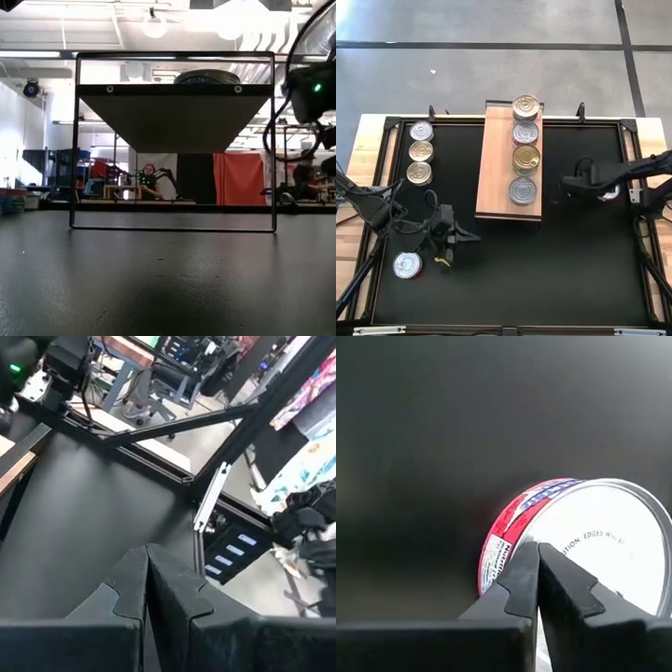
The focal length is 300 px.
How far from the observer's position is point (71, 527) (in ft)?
1.425

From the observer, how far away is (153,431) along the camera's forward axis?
62.4 centimetres

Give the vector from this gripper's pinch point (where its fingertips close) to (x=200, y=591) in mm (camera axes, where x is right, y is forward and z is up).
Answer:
(15, -38, 0)

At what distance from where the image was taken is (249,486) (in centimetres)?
352.3

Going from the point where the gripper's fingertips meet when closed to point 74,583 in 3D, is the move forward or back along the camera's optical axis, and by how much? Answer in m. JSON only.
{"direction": "forward", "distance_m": 0.263}

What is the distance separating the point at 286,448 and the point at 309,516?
3.060m

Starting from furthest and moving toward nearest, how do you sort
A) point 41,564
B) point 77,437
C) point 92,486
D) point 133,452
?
1. point 133,452
2. point 77,437
3. point 92,486
4. point 41,564

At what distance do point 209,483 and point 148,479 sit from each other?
0.435ft

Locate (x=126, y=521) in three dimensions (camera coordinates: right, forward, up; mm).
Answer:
(-73, 517, -30)

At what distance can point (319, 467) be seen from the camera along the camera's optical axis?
2960 mm

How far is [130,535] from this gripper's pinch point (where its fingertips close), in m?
0.393

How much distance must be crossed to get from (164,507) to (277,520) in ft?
1.066

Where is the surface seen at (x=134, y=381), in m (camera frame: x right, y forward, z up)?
(-0.277, 2.469, 1.006)

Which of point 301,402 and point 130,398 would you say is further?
point 301,402

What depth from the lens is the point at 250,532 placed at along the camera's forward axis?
74.8 centimetres

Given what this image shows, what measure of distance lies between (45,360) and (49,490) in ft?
0.857

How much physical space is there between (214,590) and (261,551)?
0.743 meters

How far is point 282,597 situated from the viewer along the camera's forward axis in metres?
2.286

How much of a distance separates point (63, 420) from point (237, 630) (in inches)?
24.81

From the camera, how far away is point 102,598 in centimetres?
6.4

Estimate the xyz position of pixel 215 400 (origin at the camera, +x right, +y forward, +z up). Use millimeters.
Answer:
(561, 3784, 1244)

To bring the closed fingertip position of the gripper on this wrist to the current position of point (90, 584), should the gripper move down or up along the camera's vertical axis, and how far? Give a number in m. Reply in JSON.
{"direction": "down", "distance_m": 0.086}

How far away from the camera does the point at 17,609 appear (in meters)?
0.307

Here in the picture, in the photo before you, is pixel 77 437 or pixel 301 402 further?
pixel 301 402

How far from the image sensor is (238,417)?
60.7 centimetres

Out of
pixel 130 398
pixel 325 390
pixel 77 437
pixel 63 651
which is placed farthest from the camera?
pixel 325 390

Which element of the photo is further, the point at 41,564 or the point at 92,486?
the point at 92,486
